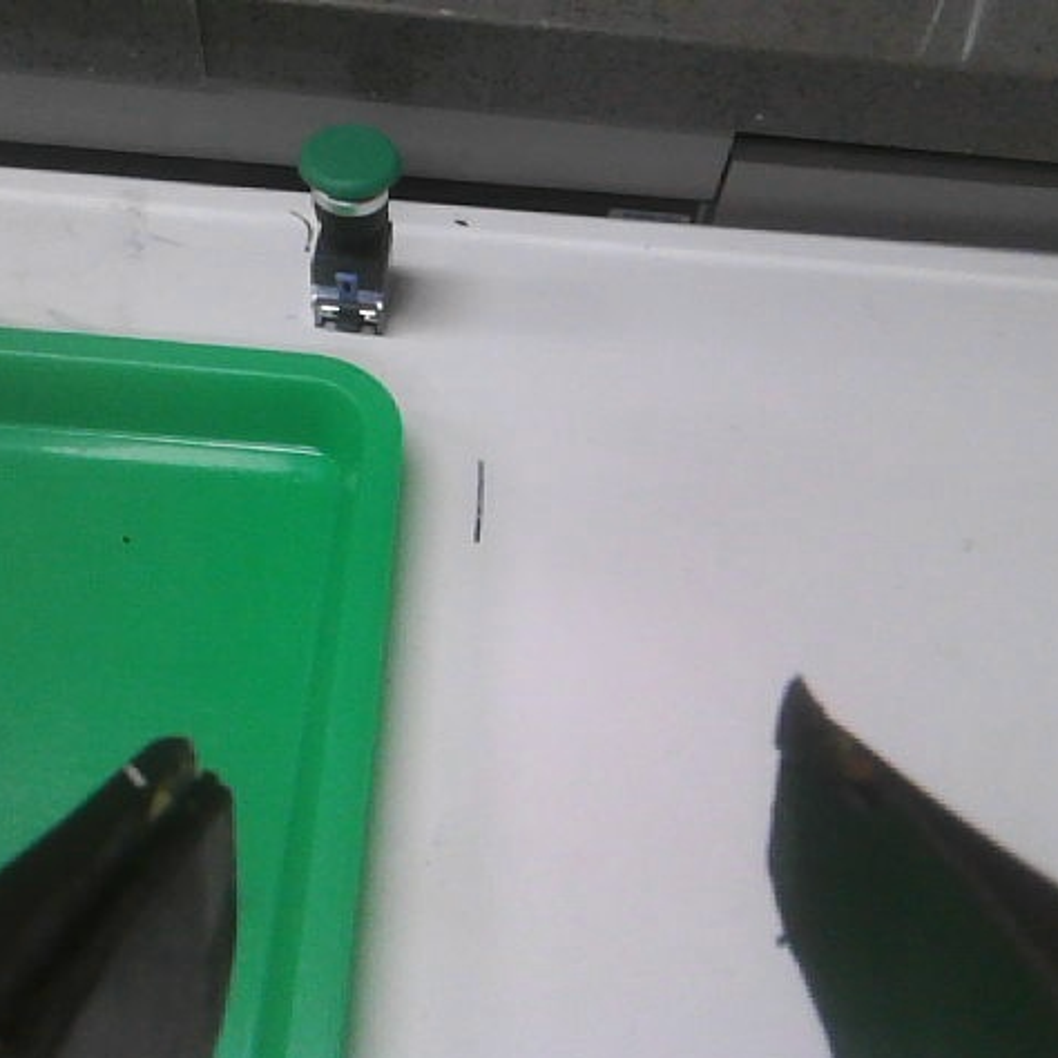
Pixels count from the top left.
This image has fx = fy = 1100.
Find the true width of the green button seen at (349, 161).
3.7 centimetres
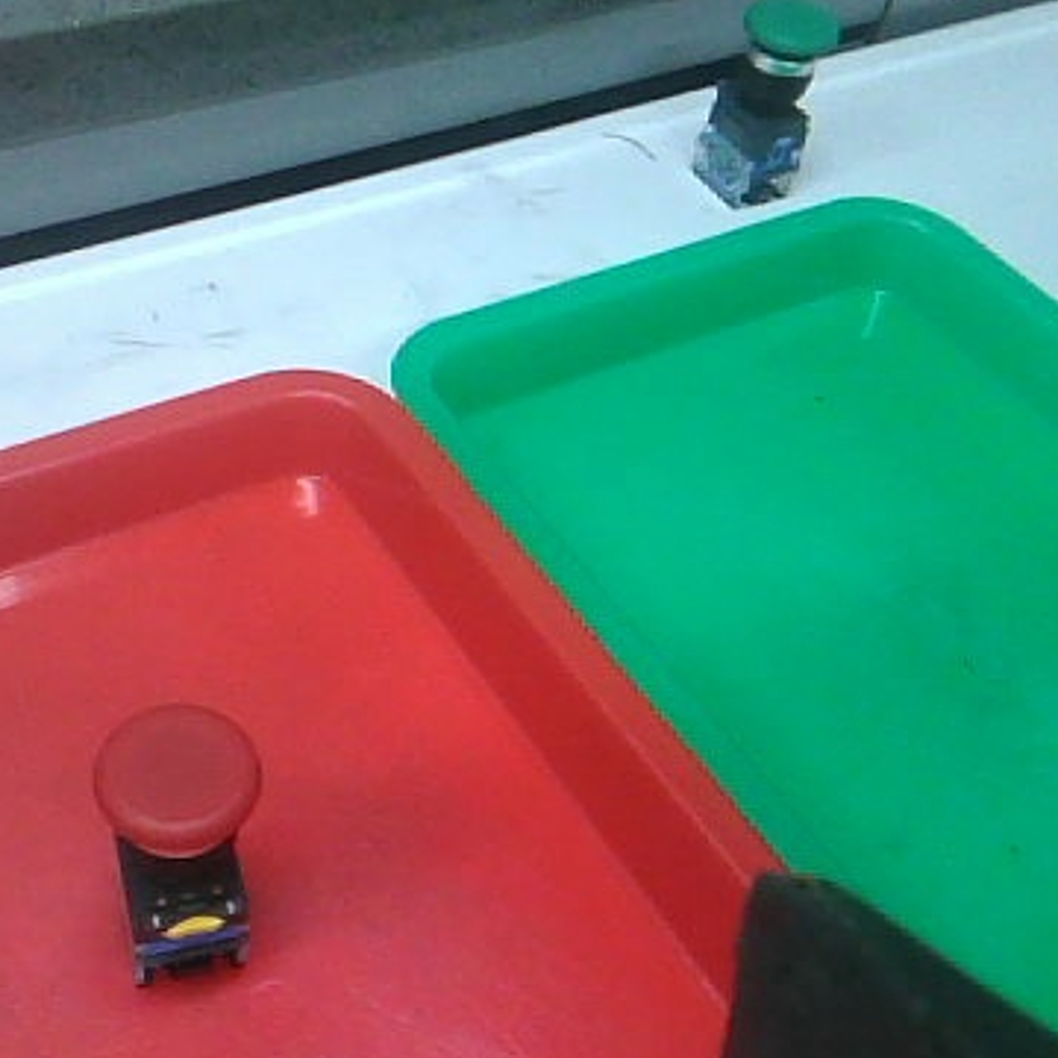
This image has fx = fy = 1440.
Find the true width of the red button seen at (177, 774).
3.6 centimetres
